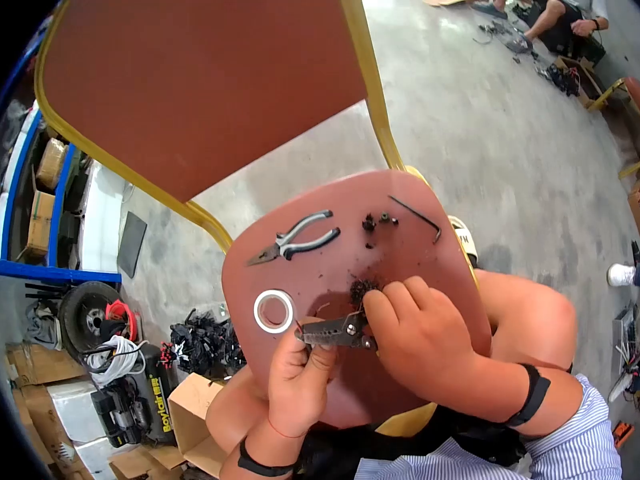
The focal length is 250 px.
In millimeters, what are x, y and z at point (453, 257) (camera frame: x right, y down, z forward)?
(187, 24, 310)

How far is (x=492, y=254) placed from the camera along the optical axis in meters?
0.671

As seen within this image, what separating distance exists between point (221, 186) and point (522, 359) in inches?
42.88

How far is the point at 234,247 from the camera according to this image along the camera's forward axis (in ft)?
1.349

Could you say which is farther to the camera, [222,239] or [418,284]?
[222,239]

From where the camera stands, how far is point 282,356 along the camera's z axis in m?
0.217

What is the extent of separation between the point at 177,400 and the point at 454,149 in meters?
1.293

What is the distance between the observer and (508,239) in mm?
657

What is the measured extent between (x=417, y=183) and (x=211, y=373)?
98.8cm

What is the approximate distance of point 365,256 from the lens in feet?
1.132

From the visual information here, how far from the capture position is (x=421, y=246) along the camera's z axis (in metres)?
0.326

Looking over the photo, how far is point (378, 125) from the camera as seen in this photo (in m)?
0.377

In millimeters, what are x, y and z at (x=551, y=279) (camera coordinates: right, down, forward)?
(836, 145, 589)

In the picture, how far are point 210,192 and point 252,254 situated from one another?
2.411ft

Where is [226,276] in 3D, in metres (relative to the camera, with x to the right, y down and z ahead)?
(-0.164, 0.061, 0.404)

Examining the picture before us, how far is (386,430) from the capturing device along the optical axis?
44.8cm

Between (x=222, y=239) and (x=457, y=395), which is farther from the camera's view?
(x=222, y=239)

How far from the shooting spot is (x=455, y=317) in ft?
0.629

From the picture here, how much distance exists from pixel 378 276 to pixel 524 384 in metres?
0.240

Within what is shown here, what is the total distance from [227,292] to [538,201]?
3.315 ft
